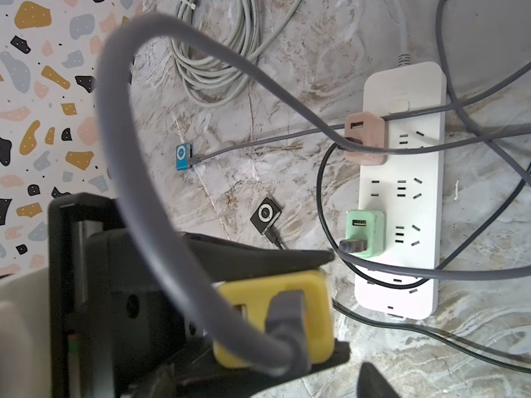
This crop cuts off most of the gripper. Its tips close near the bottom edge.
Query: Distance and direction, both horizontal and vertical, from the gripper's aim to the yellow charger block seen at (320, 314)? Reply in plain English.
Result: 0.7in right and 0.7in up to line up with the yellow charger block seen at (320, 314).
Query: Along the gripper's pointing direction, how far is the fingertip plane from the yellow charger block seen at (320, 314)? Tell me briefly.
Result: 0.4in or so.
